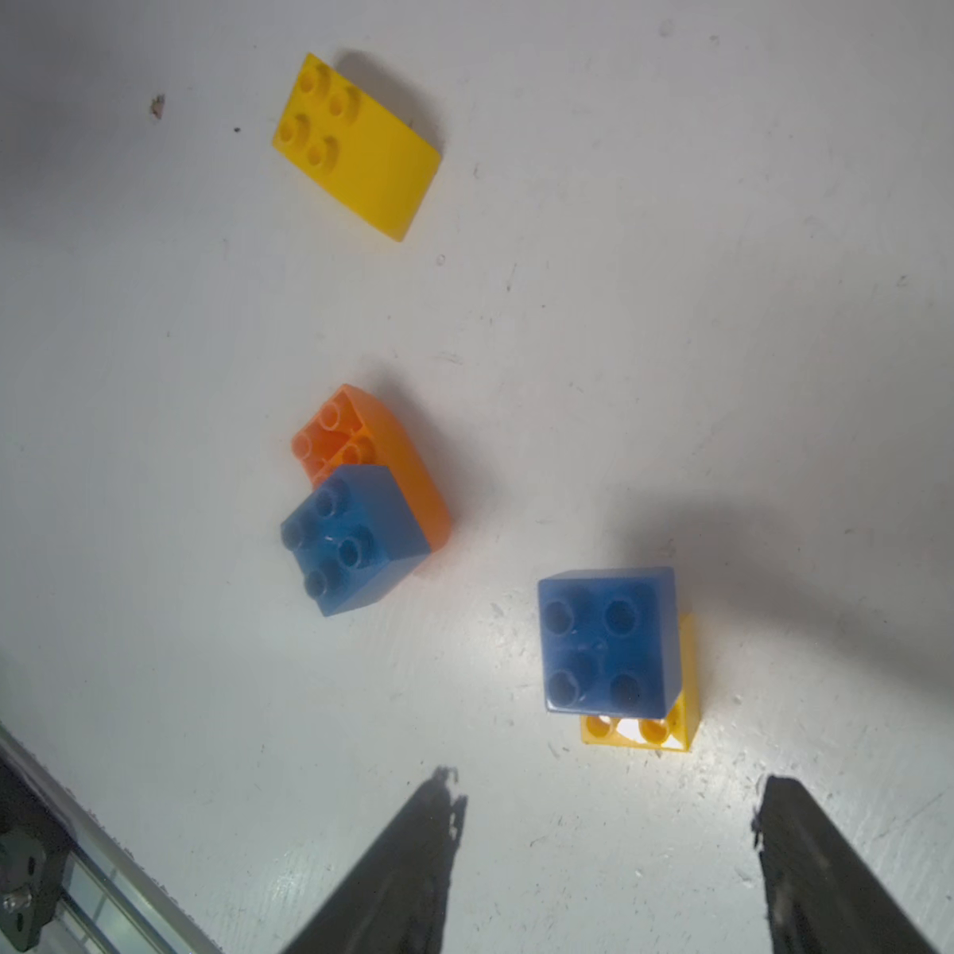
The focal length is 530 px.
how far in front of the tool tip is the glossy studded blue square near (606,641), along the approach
Around 3.2 cm.
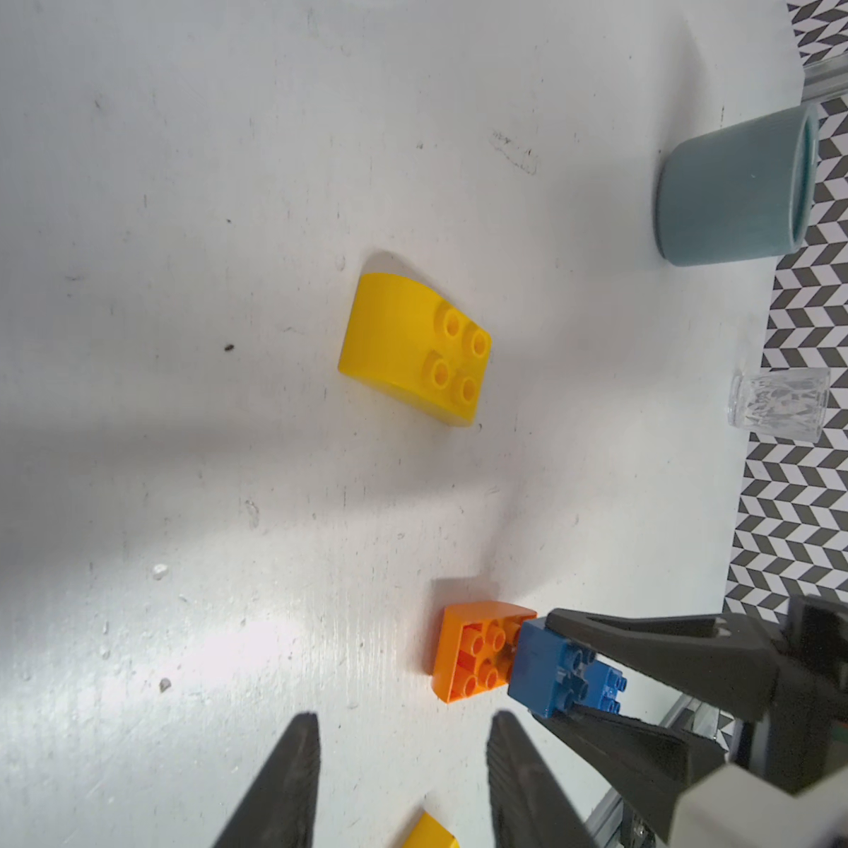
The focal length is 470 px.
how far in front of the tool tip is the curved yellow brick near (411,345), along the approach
Around 9.4 cm.
